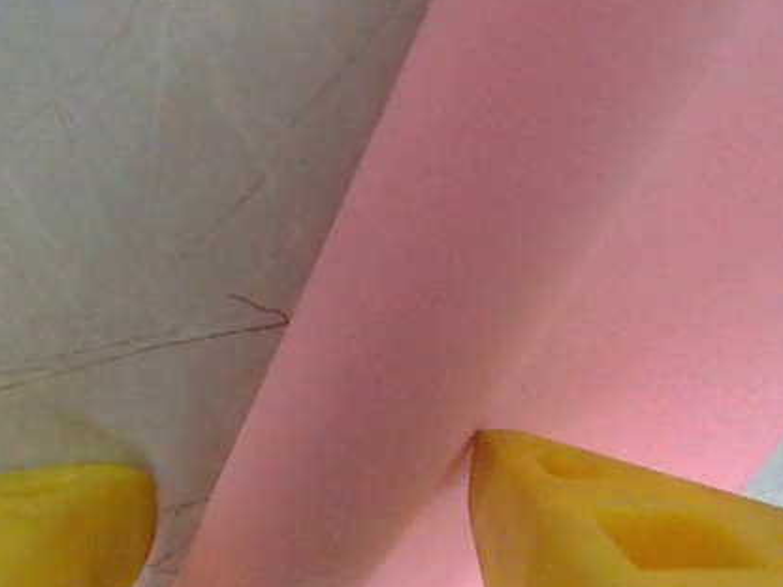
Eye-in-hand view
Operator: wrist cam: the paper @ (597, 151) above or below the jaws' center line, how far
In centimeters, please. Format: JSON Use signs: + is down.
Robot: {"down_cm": -4.5}
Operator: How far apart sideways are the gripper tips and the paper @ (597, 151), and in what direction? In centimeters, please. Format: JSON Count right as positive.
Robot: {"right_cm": 2.9}
